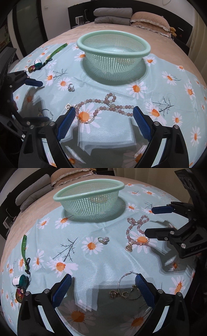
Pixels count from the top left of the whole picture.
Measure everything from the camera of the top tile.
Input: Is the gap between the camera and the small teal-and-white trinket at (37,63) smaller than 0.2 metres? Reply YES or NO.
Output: NO
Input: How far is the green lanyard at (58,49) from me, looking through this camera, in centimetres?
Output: 32.5
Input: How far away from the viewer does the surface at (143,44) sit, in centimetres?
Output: 19.8
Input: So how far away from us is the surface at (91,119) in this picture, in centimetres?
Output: 13.5
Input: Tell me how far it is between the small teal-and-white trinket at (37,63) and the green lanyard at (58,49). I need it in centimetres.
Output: 13.4
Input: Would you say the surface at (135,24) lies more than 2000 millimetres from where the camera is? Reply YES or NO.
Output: NO
